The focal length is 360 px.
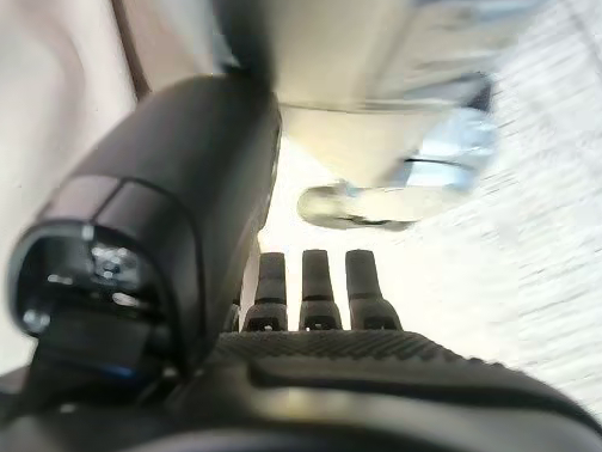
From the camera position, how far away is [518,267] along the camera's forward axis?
22.20 inches

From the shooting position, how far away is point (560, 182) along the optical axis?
0.560 metres

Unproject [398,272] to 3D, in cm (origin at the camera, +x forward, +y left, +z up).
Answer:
(59.2, -15.3, -7.4)

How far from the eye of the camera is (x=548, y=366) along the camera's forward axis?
0.549m

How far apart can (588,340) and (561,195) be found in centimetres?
20.6

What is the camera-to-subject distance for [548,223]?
561 mm

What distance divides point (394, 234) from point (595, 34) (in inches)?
15.23

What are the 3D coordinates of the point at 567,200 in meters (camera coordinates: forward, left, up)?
(0.557, -0.373, 0.035)

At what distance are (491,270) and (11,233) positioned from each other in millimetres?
604

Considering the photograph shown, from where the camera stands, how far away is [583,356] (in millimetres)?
543

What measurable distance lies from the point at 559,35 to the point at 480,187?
0.776 ft

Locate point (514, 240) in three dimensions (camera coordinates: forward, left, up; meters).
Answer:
(0.567, -0.308, -0.023)

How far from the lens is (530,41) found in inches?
22.70

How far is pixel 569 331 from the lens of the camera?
54.8 centimetres

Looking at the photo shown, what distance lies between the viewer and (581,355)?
544mm

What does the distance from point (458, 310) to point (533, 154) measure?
24.9 cm

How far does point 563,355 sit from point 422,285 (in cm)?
20.7

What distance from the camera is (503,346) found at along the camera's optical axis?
1.841 feet
